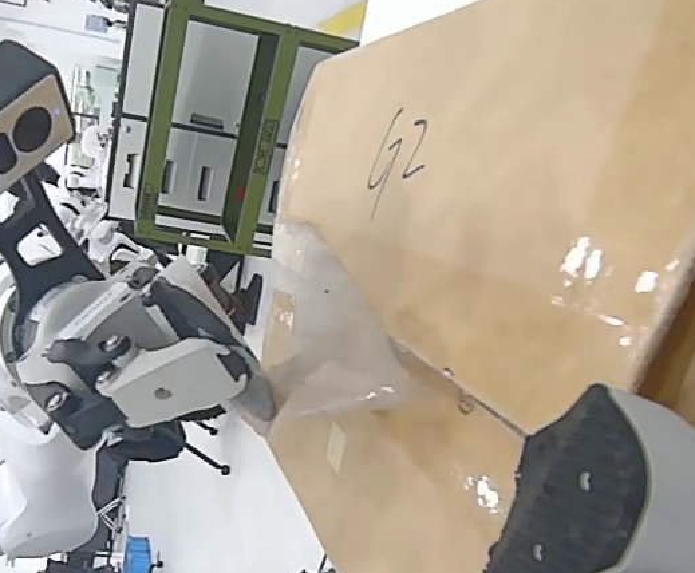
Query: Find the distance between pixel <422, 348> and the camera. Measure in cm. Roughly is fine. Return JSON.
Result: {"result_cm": 23}
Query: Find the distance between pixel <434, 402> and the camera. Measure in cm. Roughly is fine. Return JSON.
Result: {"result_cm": 23}
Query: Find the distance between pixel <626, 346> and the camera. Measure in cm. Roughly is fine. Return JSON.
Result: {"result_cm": 15}
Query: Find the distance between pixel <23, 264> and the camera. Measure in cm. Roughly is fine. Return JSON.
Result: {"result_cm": 28}
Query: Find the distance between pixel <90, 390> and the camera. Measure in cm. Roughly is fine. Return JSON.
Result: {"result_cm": 23}
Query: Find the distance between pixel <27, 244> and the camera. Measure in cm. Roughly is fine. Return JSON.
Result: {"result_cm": 28}
